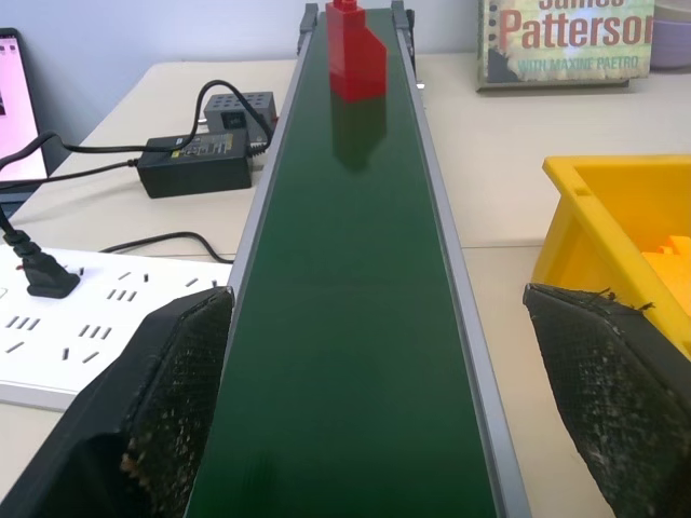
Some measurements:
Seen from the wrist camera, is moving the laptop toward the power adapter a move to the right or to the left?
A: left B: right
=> B: right
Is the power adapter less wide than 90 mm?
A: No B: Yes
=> B: Yes
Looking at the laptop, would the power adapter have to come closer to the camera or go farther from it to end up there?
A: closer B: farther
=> B: farther
